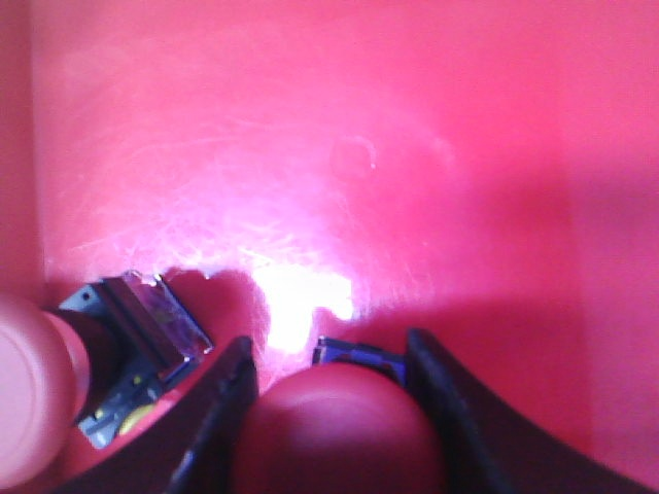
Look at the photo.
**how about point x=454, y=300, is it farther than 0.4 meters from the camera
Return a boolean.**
false

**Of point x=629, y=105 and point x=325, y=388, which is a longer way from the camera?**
point x=629, y=105

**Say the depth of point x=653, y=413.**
0.157 meters

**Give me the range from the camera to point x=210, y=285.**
0.177 meters

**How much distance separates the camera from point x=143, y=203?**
0.181 meters

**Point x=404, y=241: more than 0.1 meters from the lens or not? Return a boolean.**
true

